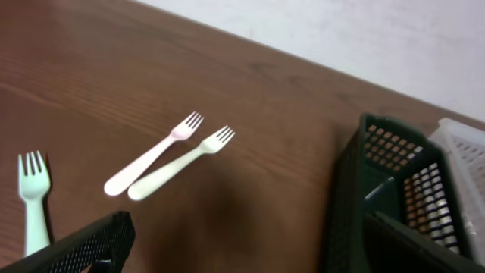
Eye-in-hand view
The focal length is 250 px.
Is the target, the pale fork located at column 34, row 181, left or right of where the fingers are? In the photo, the pale fork located at column 34, row 181 is found to the left of the gripper.
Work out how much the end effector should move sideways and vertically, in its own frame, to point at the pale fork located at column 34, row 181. In gripper coordinates, pointing the fingers straight at the pale fork located at column 34, row 181 calls for a shift of 8.7 in left and 3.3 in down.
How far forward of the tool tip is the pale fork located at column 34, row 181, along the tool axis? Along where the gripper points, the separation between its tips and the pale fork located at column 34, row 181 is 5.5 in.
